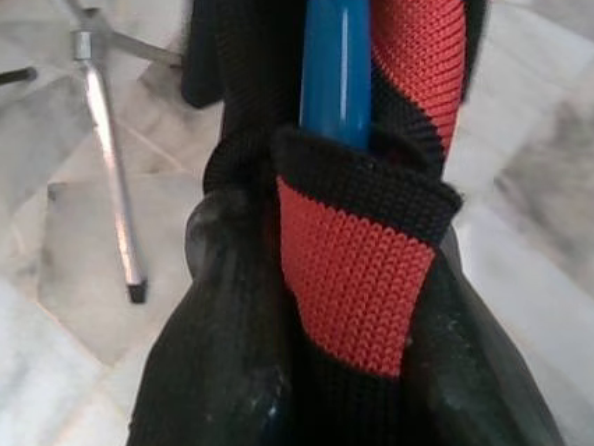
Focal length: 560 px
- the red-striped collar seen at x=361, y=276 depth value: 2.2 inches.
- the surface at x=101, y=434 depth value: 28.0 inches.
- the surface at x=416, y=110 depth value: 2.7 inches.
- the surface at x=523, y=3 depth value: 39.7 inches.
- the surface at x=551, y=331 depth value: 30.0 inches.
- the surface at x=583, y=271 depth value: 31.5 inches.
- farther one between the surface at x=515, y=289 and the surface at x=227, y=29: The surface at x=515, y=289.
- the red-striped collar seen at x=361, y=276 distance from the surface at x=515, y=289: 31.2 inches.
